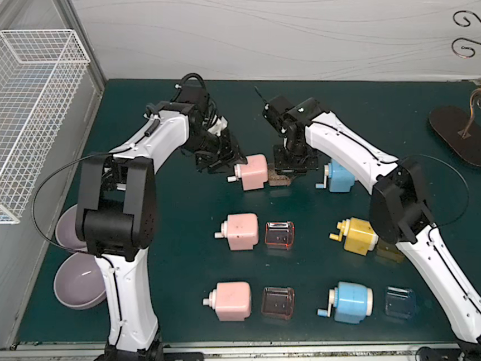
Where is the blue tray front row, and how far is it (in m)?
(399, 302), 0.838 m
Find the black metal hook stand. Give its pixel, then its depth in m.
(473, 141), 1.077 m
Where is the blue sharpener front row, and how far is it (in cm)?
(350, 302), 75.9 cm
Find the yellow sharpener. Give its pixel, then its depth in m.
(359, 236), 0.851 m
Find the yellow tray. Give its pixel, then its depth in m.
(385, 250), 0.904 m
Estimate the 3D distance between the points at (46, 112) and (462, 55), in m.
0.79
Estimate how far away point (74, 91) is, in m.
0.77
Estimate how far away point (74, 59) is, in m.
0.78
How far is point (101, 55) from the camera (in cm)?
118.2
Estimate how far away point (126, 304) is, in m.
0.60
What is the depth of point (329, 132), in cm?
73.8
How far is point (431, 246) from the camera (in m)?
0.68
